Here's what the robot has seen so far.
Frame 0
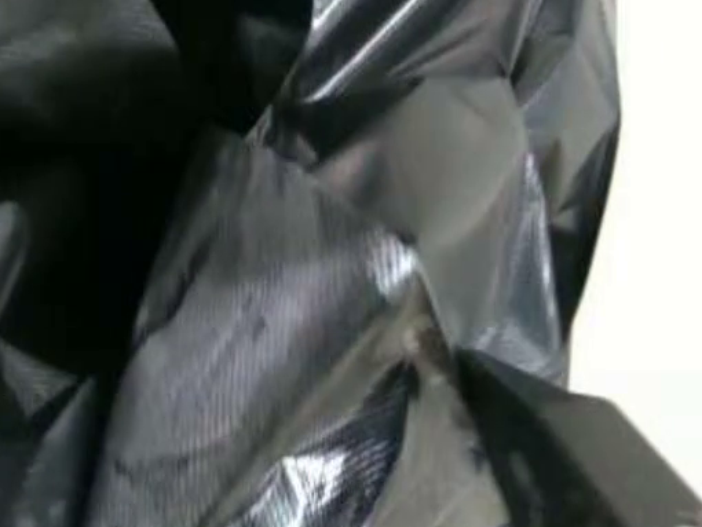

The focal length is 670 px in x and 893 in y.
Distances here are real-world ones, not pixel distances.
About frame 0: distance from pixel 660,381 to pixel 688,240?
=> 4.9 cm
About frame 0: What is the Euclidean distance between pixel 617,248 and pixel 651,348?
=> 3.8 cm
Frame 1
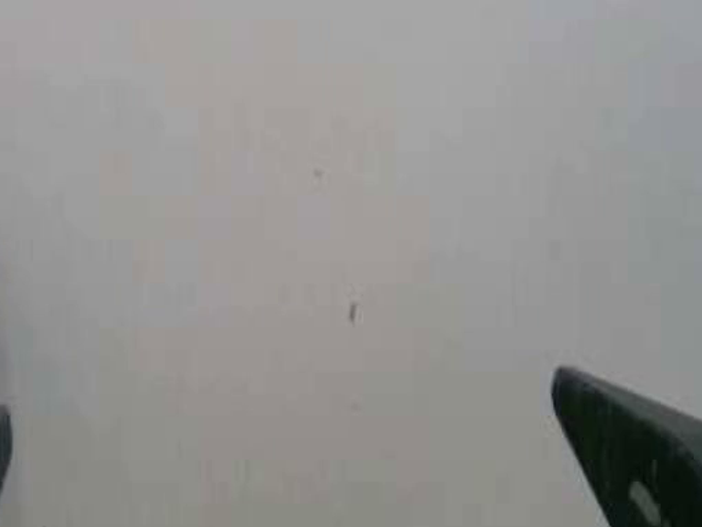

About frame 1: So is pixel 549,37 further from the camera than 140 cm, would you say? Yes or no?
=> no
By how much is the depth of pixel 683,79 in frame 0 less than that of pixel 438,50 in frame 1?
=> 23.6 cm
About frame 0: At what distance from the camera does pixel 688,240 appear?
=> 32.9 cm
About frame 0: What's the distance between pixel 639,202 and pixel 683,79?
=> 4.4 cm
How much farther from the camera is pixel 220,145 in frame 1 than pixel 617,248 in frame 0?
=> 18.8 cm
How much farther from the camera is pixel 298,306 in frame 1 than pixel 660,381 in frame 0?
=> 20.5 cm
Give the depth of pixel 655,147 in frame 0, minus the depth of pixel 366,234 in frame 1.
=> -22.2 cm
